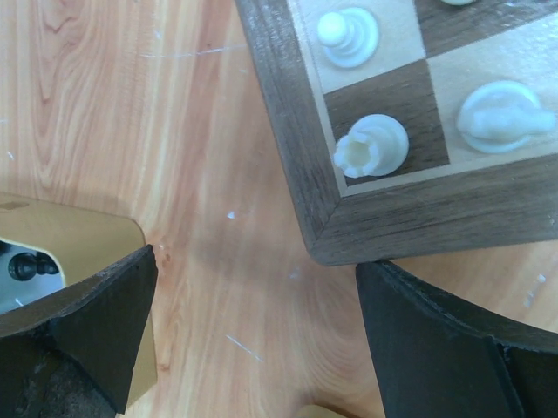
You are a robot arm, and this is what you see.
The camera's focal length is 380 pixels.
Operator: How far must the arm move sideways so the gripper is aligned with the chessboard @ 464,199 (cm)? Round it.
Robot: The arm's lateral step to align the jaws with the chessboard @ 464,199 is 6 centimeters right.
